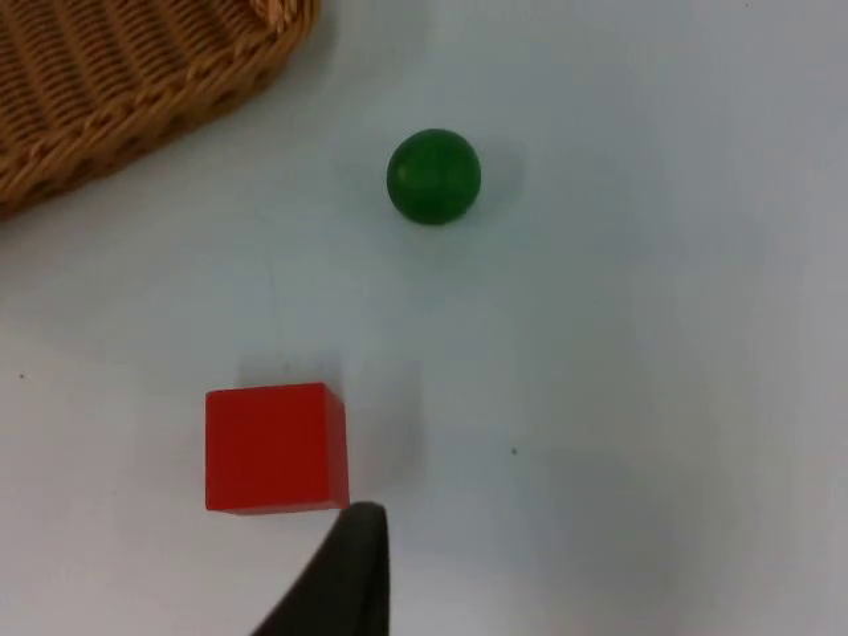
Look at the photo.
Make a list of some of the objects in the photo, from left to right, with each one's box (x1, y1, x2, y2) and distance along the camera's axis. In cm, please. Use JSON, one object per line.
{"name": "brown wicker basket", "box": [0, 0, 318, 217], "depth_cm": 41.2}
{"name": "red cube", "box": [205, 383, 350, 514], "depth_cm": 31.7}
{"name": "green ball", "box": [387, 129, 481, 225], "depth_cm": 35.7}

